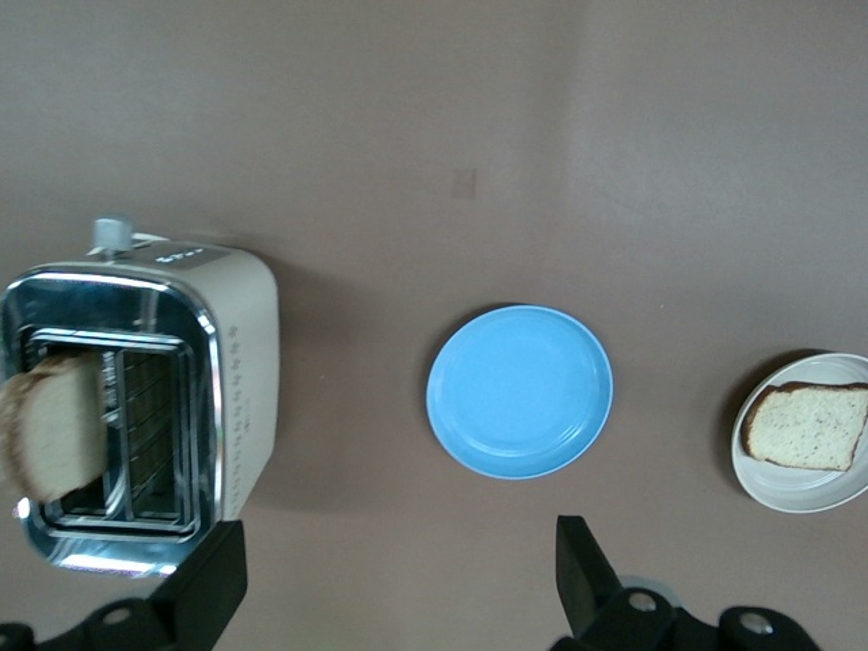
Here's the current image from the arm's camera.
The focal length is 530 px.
Looking at the blue plate, how wide is it, in cm?
19.8 cm

Which is closer: the blue plate, the toaster?
the toaster

